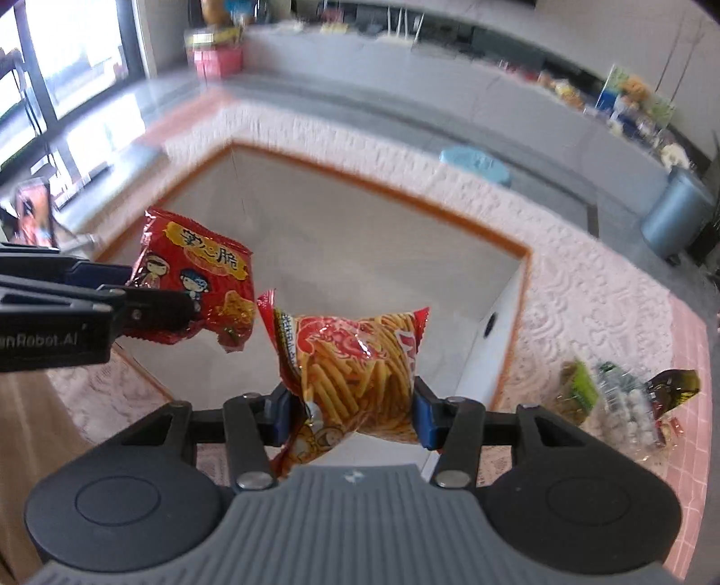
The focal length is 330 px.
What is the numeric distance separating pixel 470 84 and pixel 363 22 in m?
0.751

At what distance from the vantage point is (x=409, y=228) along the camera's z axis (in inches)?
10.94

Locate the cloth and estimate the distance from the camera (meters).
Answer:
(585, 288), 0.371 meters

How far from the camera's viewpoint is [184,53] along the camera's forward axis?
1.851 metres

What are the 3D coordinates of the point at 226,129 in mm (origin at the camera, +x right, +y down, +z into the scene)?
(-232, -312, 517)

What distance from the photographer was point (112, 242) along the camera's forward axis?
0.213 m

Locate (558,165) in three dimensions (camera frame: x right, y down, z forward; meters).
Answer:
(0.965, -0.656, 1.298)

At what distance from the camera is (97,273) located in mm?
147

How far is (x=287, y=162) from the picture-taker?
0.285m

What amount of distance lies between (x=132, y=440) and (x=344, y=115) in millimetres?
1575

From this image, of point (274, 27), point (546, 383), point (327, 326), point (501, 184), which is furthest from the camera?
point (274, 27)

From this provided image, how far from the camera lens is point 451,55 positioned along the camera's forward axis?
1229mm

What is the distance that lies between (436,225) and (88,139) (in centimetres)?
218.1

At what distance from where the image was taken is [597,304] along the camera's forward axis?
0.357 m

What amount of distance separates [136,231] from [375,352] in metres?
0.230

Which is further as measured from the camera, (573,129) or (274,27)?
(274,27)

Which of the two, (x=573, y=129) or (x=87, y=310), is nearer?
(x=87, y=310)

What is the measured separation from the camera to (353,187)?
274 mm
